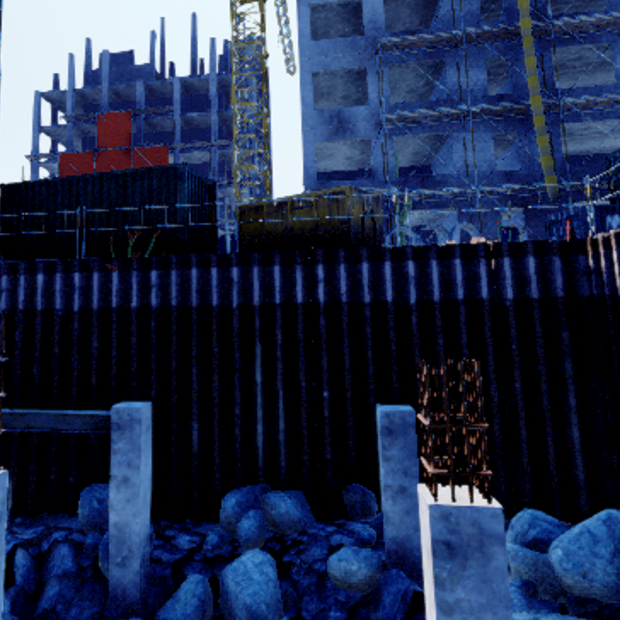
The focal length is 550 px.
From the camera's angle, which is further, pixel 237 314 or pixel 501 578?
pixel 237 314

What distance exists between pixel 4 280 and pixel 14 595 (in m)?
6.94

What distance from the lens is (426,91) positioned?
33796 mm

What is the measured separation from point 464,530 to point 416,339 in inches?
299

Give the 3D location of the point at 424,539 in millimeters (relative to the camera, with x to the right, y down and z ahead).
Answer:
(996, 2054, 5598)

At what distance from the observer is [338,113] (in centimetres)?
2860

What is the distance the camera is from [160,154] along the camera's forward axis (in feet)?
168

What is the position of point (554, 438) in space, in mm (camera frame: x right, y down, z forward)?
(4882, 2503, 12606)

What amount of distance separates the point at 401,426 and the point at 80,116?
53.9 metres

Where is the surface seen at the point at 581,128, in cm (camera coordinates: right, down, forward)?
(1437, -1000, 3079)

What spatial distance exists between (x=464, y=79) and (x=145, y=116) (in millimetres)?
40532

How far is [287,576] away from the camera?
10819mm

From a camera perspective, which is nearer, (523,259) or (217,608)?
(217,608)

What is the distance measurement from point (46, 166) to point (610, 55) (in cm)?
5112

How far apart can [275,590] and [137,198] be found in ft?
31.6

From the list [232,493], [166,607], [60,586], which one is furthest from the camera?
[232,493]

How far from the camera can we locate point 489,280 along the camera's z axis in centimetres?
1270

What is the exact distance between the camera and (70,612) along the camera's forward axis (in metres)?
10.4

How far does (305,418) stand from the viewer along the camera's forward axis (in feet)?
41.7

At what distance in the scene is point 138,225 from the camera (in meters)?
13.8

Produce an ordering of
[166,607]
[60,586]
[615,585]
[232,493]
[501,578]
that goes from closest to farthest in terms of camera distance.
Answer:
[501,578] → [615,585] → [166,607] → [60,586] → [232,493]

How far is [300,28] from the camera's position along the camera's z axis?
28681 mm

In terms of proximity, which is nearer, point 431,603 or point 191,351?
point 431,603
